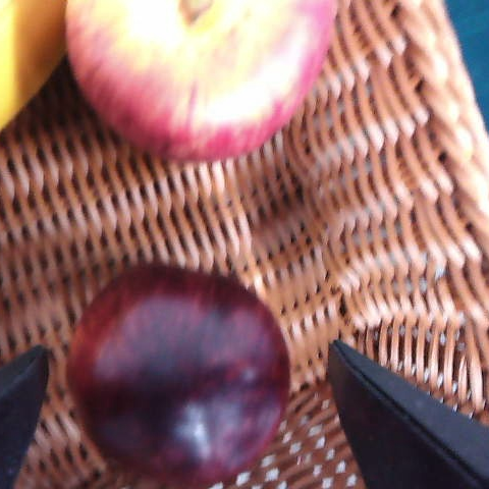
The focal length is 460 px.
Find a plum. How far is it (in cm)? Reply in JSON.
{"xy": [180, 375], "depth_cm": 10.5}
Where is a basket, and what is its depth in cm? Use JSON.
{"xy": [386, 234], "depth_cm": 14.9}
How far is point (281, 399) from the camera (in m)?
0.117
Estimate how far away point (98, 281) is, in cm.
16.6
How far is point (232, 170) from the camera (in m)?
0.172
